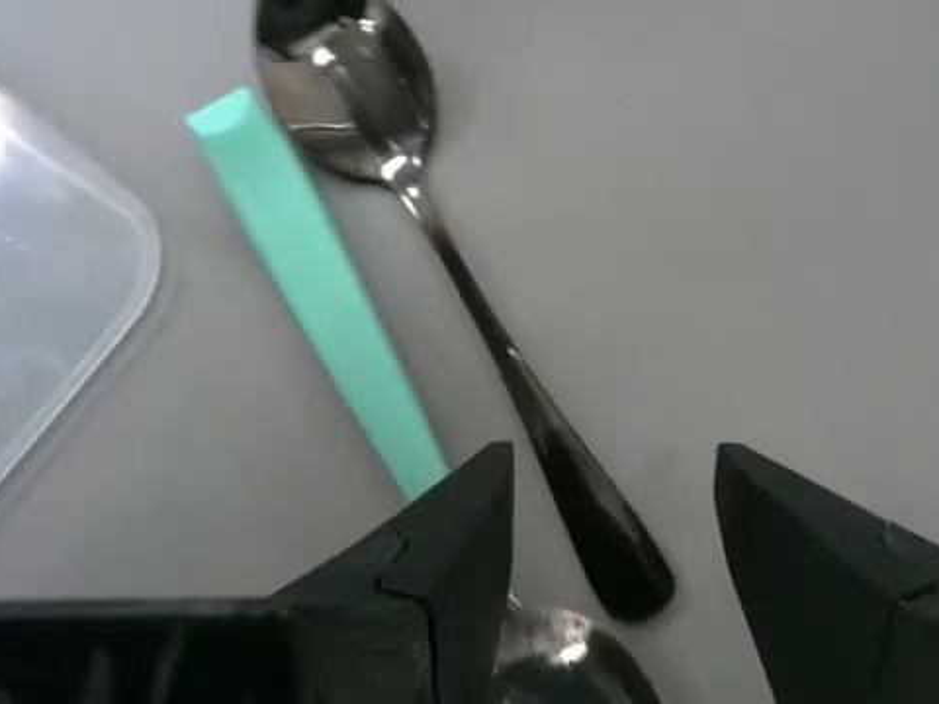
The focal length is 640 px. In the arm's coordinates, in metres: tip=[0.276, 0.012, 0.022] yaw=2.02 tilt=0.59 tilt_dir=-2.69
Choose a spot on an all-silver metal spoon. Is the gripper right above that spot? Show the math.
All-silver metal spoon: at (562, 454)
Spot straight below the gripper: (606, 477)
Offset right in the picture ≈ -0.010 m
Offset up in the picture ≈ 0.005 m
Picture right, in the arm's axes = (cos(yaw), sin(yaw)) = (cos(2.02), sin(2.02)) = (-0.434, 0.901)
Picture up, in the arm's axes = (-sin(yaw), cos(yaw)) = (-0.901, -0.434)
Move = offset right × picture right + offset up × picture up = -0.010 × (-0.434, 0.901) + 0.005 × (-0.901, -0.434) = (0.000, -0.011) m
New position = tip + move = (0.276, 0.012) + (0.000, -0.011) = (0.276, 0.001) m
Length of the move = √(0.000² + (-0.011)²) = 0.011 m
Lined up (within 0.02 m)? 0.011 < 0.02, so yes
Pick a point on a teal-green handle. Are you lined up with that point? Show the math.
Teal-green handle: at (315, 294)
Spot straight below the gripper: (606, 477)
Offset right in the picture ≈ -0.063 m
Offset up in the picture ≈ 0.038 m
Picture right, in the arm's axes = (cos(yaw), sin(yaw)) = (cos(2.02), sin(2.02)) = (-0.434, 0.901)
Picture up, in the arm's axes = (-sin(yaw), cos(yaw)) = (-0.901, -0.434)
Move = offset right × picture right + offset up × picture up = -0.063 × (-0.434, 0.901) + 0.038 × (-0.901, -0.434) = (-0.007, -0.073) m
New position = tip + move = (0.276, 0.012) + (-0.007, -0.073) = (0.269, -0.061) m
Length of the move = √((-0.007)² + (-0.073)²) = 0.073 m
Lined up (within 0.02 m)? 0.073 ≥ 0.02, so no
